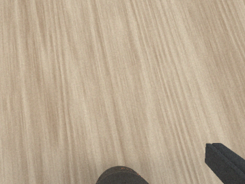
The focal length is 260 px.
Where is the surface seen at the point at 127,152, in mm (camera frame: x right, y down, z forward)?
(6, 68, 304)

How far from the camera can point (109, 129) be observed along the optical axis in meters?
0.309

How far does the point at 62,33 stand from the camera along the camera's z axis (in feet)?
1.091

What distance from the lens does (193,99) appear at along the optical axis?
321mm

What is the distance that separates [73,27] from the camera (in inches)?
13.19

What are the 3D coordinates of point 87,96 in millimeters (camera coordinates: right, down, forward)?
(-43, 5, 316)

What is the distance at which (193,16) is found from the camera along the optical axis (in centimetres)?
34.5

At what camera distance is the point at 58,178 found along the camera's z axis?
11.62 inches

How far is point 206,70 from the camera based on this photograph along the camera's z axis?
32.9 centimetres

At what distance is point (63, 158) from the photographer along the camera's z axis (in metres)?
0.300

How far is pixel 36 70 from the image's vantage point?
32.0cm
